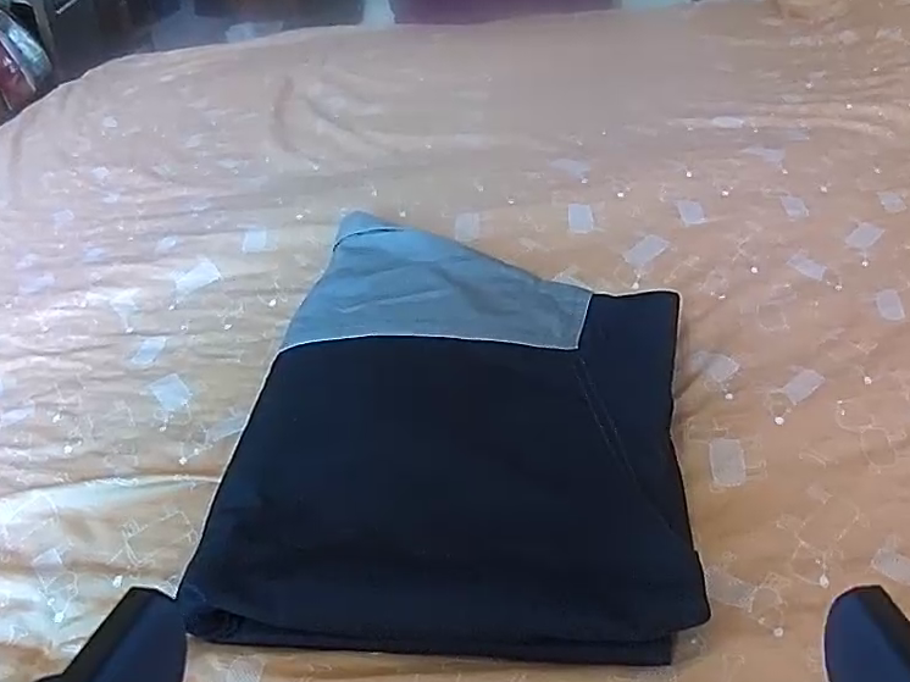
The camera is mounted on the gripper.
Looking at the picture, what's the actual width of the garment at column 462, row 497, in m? Maybe 0.261 m.
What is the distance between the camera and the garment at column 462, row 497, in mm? Depth: 395 mm.
